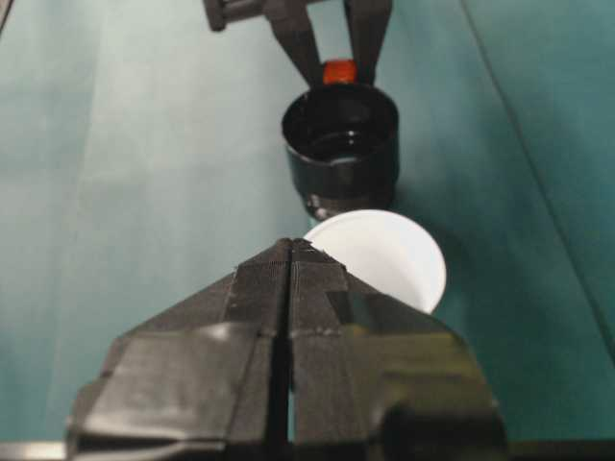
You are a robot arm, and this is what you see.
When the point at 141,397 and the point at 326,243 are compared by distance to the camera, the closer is the point at 141,397.
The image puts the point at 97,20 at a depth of 0.63m.
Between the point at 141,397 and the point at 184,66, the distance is 0.54m.
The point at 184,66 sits 0.55m from the camera.
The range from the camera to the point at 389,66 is 0.51m.
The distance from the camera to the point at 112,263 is 0.43m.
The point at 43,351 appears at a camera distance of 0.39m.
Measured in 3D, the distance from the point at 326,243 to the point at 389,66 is 0.23m.
